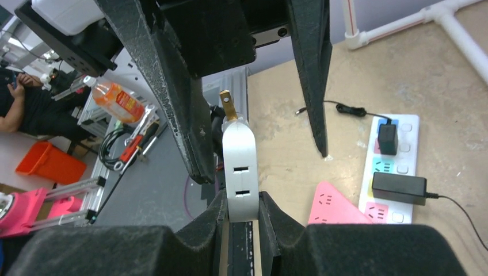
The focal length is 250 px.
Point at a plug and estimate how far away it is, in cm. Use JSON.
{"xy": [387, 133], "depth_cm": 41.5}
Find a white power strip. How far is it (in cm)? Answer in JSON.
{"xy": [385, 211], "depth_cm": 40.5}
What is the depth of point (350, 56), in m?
0.637
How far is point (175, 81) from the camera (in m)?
0.121
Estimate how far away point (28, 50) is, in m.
1.017
